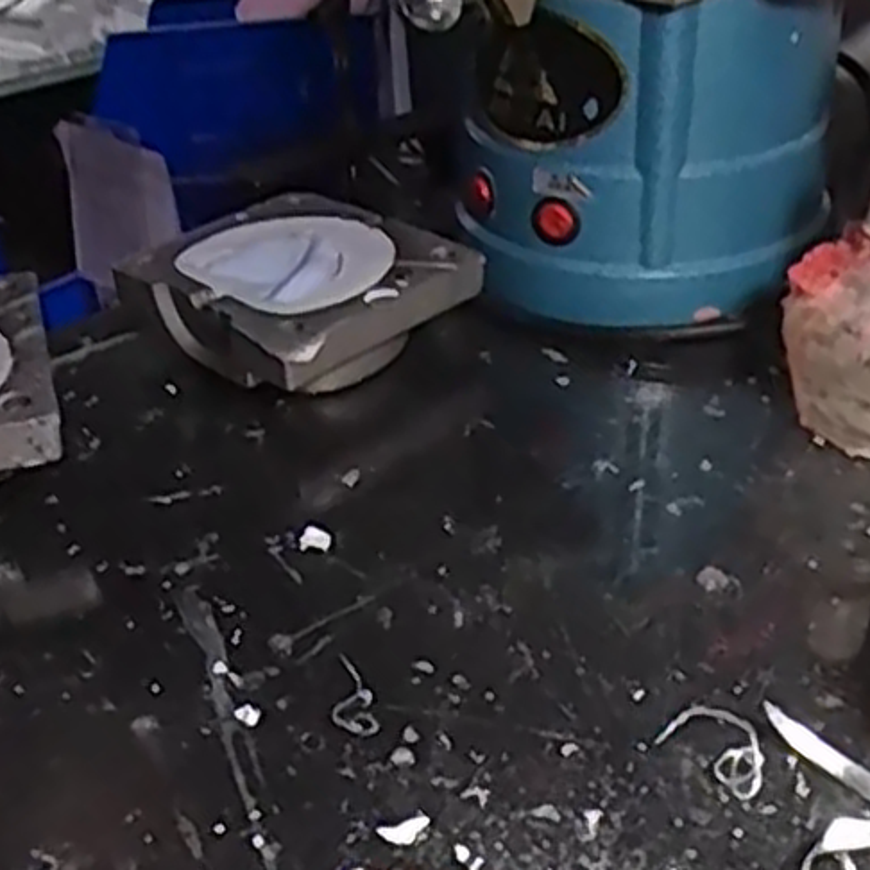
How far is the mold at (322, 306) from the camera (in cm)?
51.9
